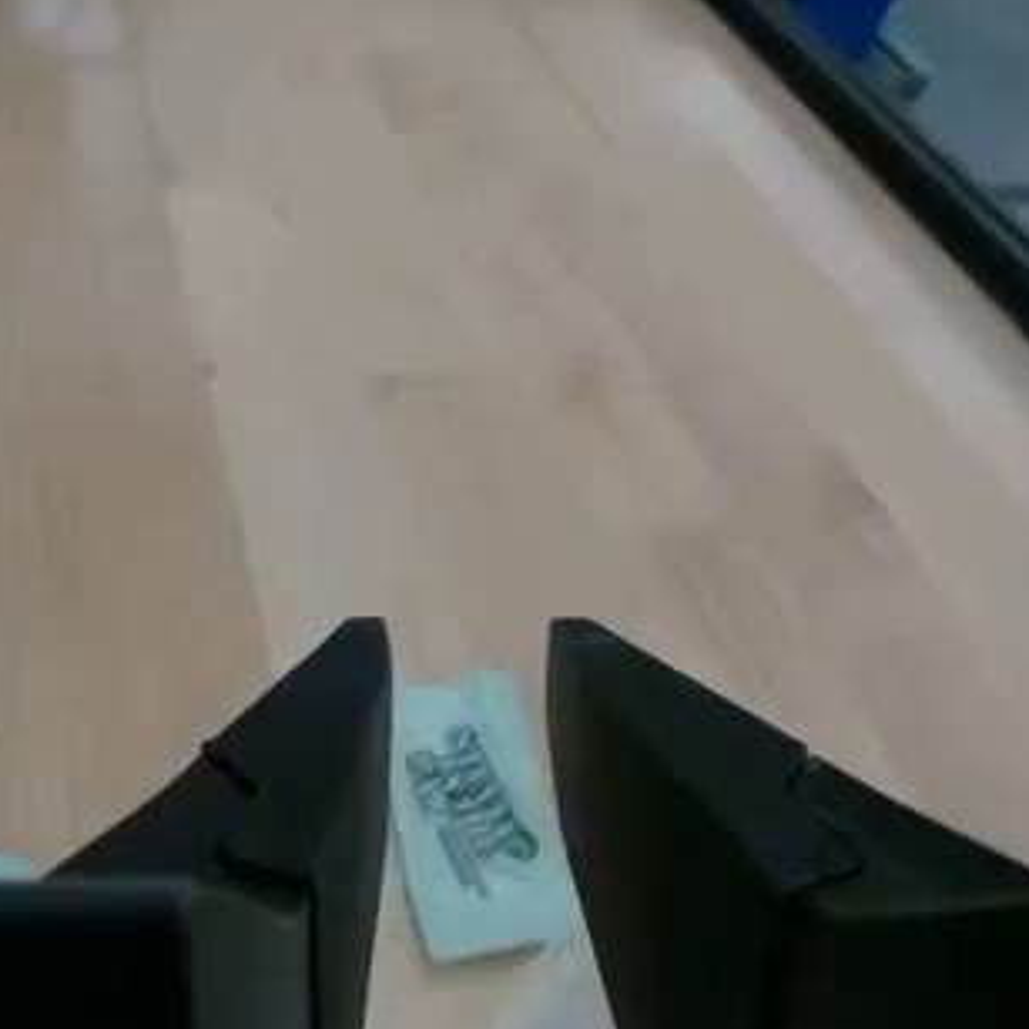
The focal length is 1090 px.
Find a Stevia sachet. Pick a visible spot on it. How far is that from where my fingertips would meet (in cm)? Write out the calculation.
Where the fingertips would meet: at (467, 659), depth ~ 10.9 cm
Stevia sachet: at (477, 822), depth ~ 22.7 cm
Ahead = object depth - fingertip depth = 22.7 - 10.9 = 11.8 cm
Right of the fingertips ~ 1.4 cm
Down from the fingertips ~ 5.5 cm
Total distance = sqrt(ahead**2 + right**2 + down**2) = sqrt(11.8**2 + 1.4**2 + 5.5**2) = 13.1 cm
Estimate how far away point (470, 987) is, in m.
0.207
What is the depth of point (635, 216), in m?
0.413
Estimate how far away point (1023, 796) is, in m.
0.260
